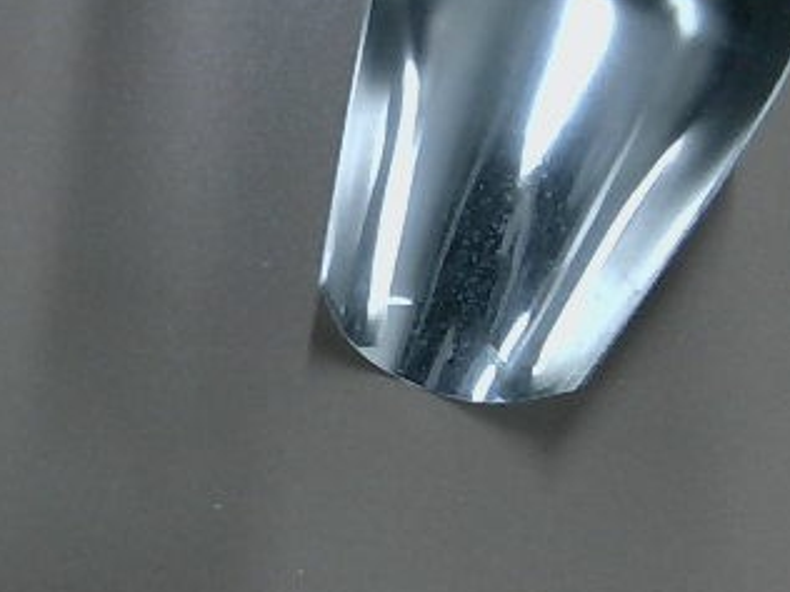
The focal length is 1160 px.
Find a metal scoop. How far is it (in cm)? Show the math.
Location: (581, 36)
Endpoints: (371, 10), (766, 109)
Span in pixels = sqrt((766 - 371)**2 + (109 - 10)**2) = 407 px
Physical span ~ 9.5 cm
Depth = focal length * physical span / span in pixels = 1160 * 9.5 / 407 = 27.1 cm
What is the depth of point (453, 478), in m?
0.297
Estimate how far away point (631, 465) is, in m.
0.295
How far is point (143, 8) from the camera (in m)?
0.313
